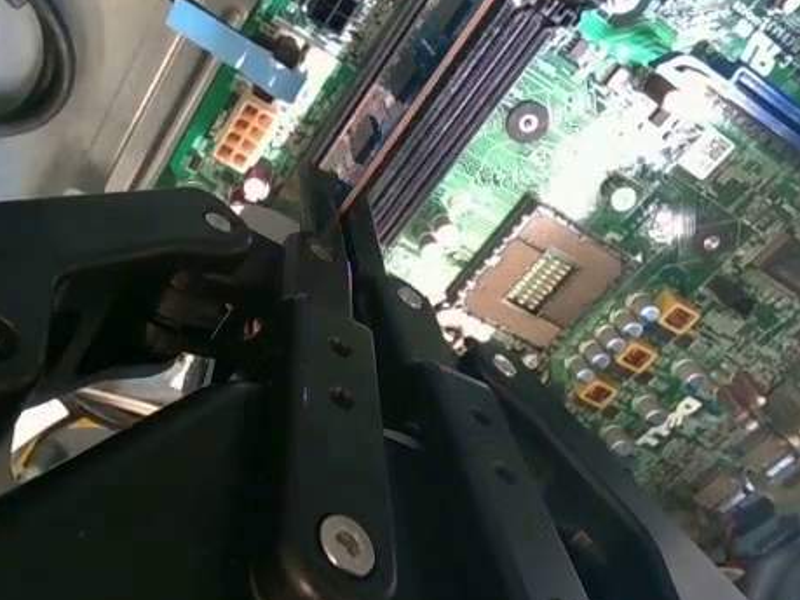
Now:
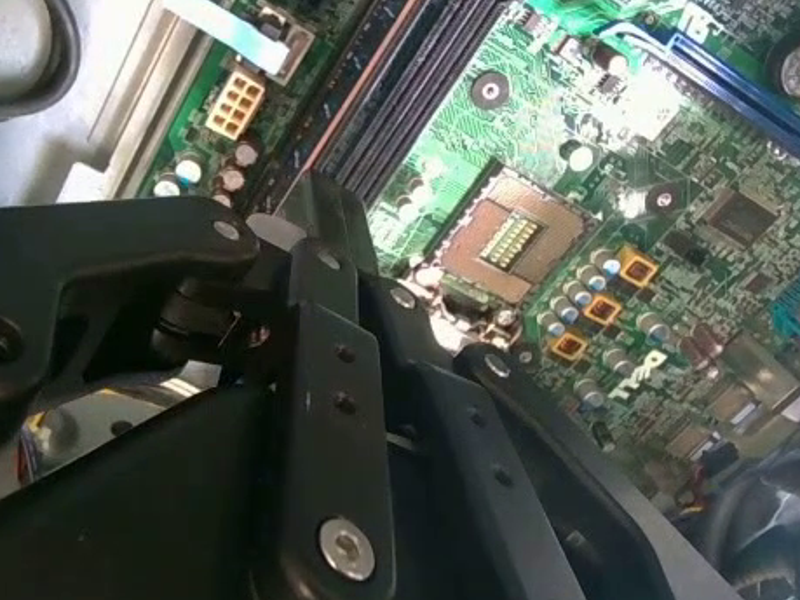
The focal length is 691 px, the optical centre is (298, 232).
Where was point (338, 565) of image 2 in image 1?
on the gripper
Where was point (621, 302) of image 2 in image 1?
[656, 349]
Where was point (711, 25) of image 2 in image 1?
[779, 56]
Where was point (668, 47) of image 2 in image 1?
[731, 83]
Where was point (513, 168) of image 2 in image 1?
[548, 206]
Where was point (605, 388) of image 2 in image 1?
[633, 434]
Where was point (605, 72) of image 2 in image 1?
[657, 105]
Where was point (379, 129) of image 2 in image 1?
[403, 163]
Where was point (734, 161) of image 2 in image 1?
[792, 203]
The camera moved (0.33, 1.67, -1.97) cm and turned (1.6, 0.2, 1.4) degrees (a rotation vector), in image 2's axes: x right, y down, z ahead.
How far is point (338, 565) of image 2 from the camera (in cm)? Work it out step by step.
In image 1: it moves with the camera, so can't triangulate
Estimated depth ≈ 6.0 cm
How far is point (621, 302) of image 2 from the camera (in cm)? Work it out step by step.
In image 1: (656, 349)
Lens distortion: small
With the camera's turn undone = (656, 349) rotated by (-1.6, -0.2, -1.4) degrees = (658, 360)
Parallax in y = 360 − 302 = 58 px
Pixels from centre = 360 − 232 = 128 px
Depth = (focal length × move down − pixels from centre × move ahead) ÷ parallax = (691 × 1.67 − 128 × (-1.97)) ÷ 58 = (1153.97 − (-252.16)) ÷ 58 = 1406.13 ÷ 58 = 24.2 cm
